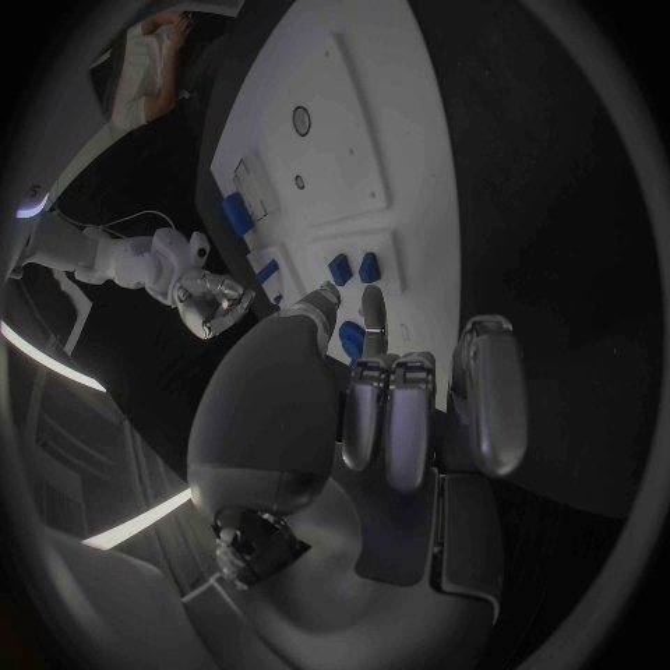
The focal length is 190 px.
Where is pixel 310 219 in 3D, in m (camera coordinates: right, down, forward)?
(-0.030, -0.100, 0.189)

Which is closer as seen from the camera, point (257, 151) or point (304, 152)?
point (304, 152)

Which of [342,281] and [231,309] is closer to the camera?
[342,281]

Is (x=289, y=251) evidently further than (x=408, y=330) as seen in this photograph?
Yes

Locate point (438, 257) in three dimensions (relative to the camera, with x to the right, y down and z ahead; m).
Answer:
(0.081, -0.049, 0.133)

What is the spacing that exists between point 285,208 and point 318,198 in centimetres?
7.5

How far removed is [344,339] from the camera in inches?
10.82

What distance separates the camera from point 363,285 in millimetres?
199

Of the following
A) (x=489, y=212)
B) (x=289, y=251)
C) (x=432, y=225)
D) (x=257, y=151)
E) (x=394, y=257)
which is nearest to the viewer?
(x=489, y=212)

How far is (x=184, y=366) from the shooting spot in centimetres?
99.2

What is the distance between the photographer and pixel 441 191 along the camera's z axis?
102mm

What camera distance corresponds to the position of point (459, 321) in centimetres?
15.3

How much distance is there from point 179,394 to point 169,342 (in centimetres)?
28.1

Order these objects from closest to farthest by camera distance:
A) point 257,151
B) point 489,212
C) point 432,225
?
point 489,212 < point 432,225 < point 257,151

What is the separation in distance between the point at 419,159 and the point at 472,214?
0.152ft

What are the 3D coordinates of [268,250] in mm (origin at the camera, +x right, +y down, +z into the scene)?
(-114, -110, 287)

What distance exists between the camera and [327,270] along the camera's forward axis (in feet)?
0.739

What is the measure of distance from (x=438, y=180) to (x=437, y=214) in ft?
0.066

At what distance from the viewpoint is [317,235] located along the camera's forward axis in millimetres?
210

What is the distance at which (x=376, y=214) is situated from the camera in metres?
0.147

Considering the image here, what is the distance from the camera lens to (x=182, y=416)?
0.965 m

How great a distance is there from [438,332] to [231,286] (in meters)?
0.299

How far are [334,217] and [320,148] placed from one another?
0.053 meters
